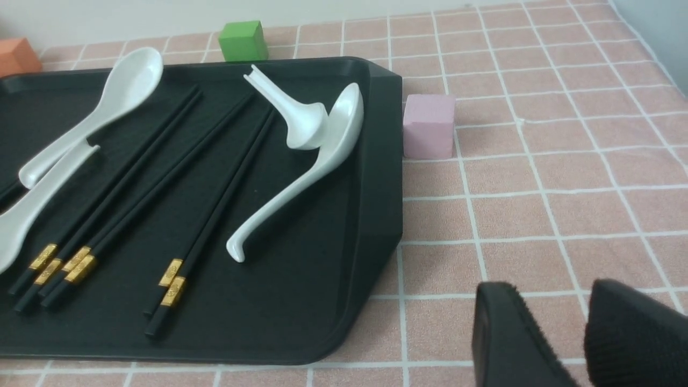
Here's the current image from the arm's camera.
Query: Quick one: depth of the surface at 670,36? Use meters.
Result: roughly 0.481 meters
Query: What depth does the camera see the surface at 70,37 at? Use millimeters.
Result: roughly 620 millimeters
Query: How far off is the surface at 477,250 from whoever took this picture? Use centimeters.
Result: roughly 31.5 centimeters
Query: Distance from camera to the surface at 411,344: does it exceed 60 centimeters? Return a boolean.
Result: false
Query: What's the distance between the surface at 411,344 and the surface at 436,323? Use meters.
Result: roughly 0.020 meters
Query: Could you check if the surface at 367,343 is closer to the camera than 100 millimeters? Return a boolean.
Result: false
